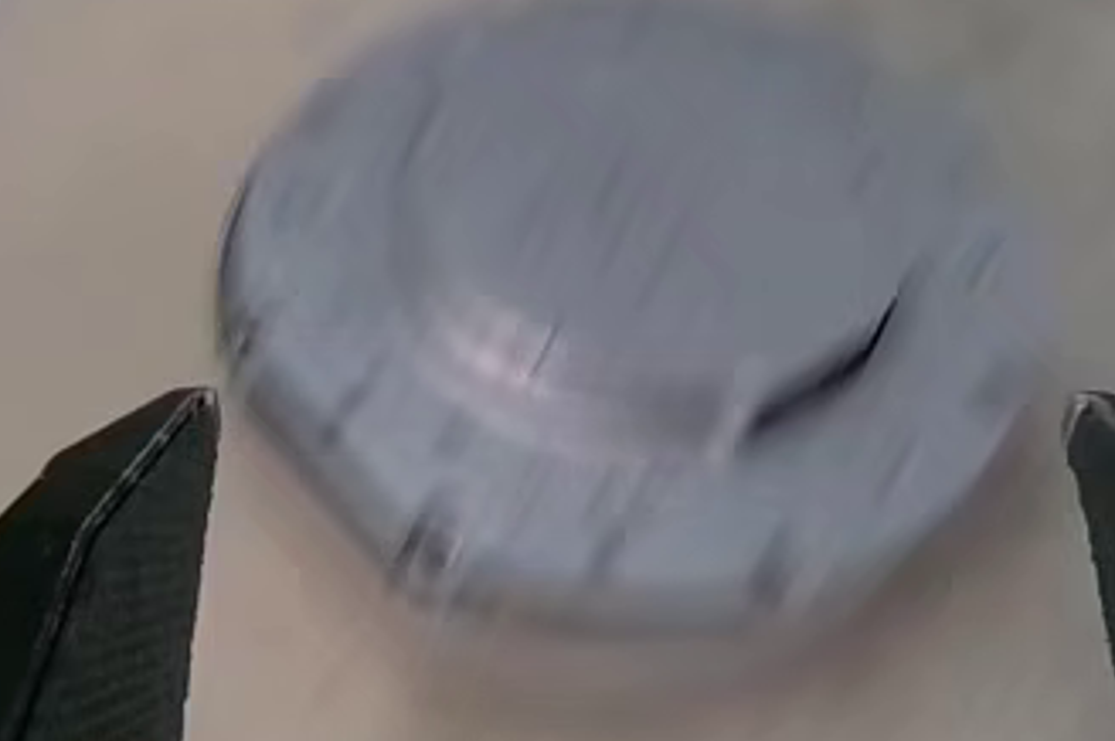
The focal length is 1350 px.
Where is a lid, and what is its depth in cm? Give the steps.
Position in the image: (623, 294)
Endpoints: (219, 314), (1038, 314)
Apparent span = 1038 − 219 = 819 px
True span ≈ 8.8 cm
Depth = focal length × true span ÷ apparent span = 1350 × 8.8 ÷ 819 = 14.5 cm
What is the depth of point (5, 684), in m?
0.068
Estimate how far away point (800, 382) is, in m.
0.135
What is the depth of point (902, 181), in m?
0.154
